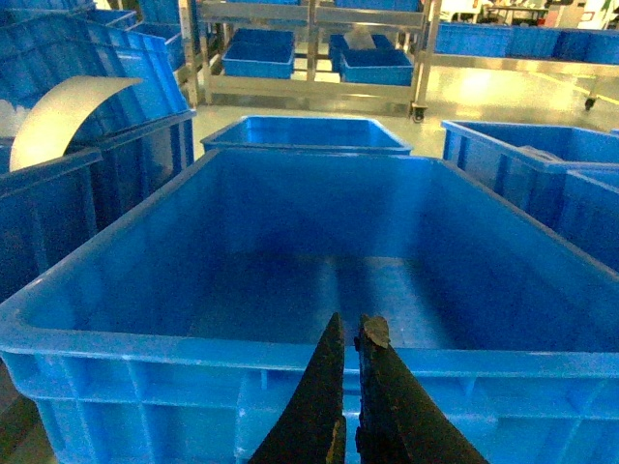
<question>So how far away from us is point (173, 163) in this picture?
a) 841mm b) 1287mm</question>
<answer>a</answer>
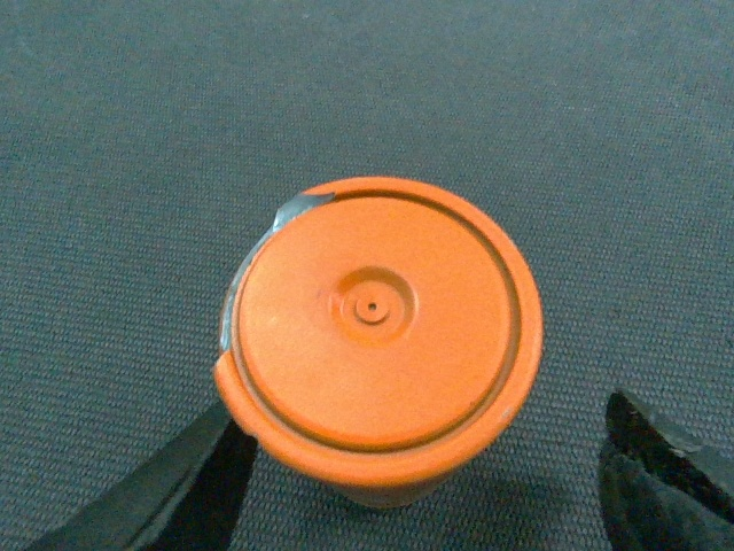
<question>So how far away from us is point (653, 467) in this picture?
a) 59mm b) 42mm c) 83mm</question>
<answer>c</answer>
